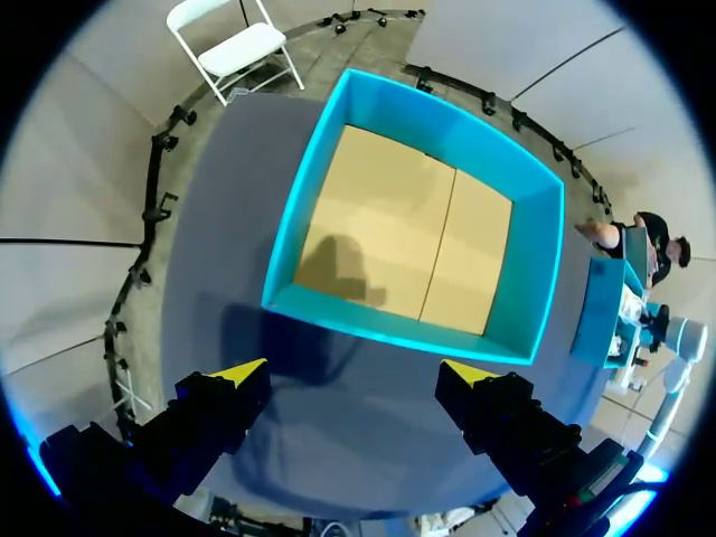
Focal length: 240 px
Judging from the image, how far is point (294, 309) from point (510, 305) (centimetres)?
around 35.1 cm
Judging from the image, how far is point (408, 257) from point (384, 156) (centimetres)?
around 17.4 cm
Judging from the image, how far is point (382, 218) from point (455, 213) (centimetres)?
around 13.4 cm
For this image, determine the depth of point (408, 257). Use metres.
around 0.370 m
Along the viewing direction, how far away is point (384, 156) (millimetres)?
around 354 mm
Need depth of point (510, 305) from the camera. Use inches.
around 13.6 in
